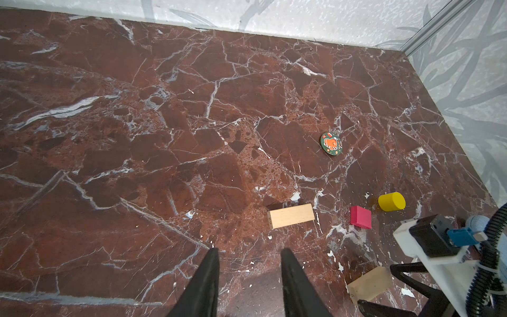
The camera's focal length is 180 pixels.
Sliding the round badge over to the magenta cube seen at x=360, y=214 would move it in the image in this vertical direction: down.
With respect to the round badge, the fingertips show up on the left side of the frame.
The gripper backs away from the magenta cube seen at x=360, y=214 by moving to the left.
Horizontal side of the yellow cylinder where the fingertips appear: left
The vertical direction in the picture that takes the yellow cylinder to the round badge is up.
